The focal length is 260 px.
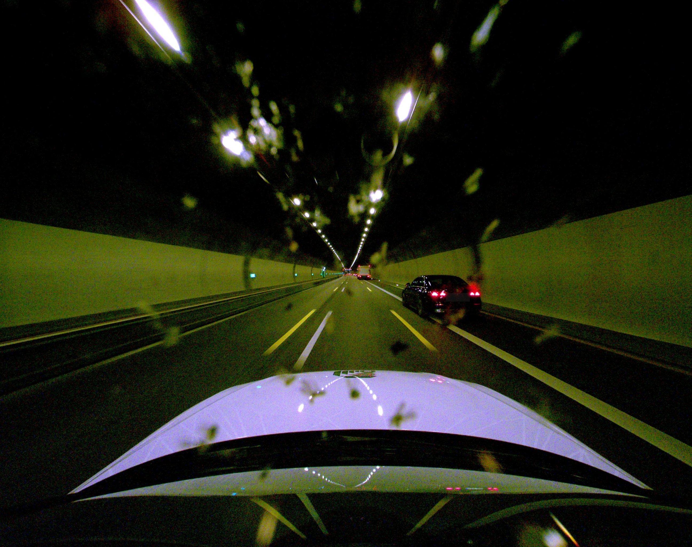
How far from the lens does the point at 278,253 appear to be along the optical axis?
107ft

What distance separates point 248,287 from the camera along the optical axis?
24288mm

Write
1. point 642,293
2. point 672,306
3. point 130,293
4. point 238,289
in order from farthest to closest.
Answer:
point 238,289
point 130,293
point 642,293
point 672,306

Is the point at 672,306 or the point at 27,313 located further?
the point at 27,313

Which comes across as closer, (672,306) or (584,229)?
(672,306)

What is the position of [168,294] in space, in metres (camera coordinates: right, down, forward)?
(-9.73, 1.20, 13.83)

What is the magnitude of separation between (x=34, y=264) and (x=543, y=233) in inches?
657

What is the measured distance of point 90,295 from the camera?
977 centimetres

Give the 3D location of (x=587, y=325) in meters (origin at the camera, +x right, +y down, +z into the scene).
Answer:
(6.44, 1.43, 7.06)

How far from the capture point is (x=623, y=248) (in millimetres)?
6512

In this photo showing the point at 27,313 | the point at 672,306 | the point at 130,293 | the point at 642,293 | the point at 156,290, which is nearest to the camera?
the point at 672,306

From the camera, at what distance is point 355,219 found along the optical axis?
30724mm

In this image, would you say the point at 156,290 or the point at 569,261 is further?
the point at 156,290

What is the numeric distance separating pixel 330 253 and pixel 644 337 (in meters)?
67.1

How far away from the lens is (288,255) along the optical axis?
37.3 meters

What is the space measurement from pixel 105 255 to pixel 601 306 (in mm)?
17057

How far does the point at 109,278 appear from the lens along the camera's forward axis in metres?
10.6

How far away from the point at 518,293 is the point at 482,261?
11.2ft

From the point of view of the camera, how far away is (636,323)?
610 cm

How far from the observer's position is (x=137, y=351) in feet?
17.7

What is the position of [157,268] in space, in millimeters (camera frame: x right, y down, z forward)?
(-9887, -192, 13216)

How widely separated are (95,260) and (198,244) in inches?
247

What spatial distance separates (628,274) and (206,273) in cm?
2022
